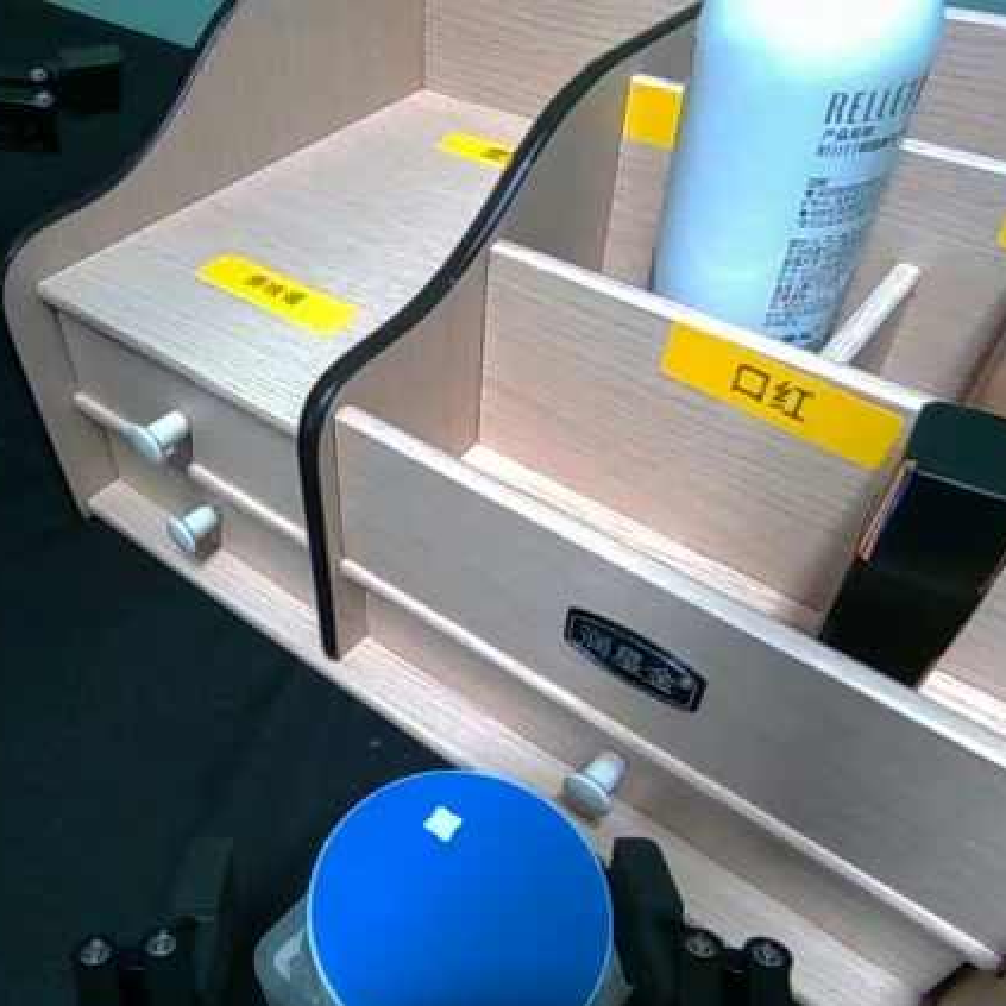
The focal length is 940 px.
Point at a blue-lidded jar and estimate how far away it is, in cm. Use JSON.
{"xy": [457, 926], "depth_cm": 16.1}
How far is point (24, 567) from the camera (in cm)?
29.8
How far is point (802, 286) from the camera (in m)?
0.20
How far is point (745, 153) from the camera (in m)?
0.18
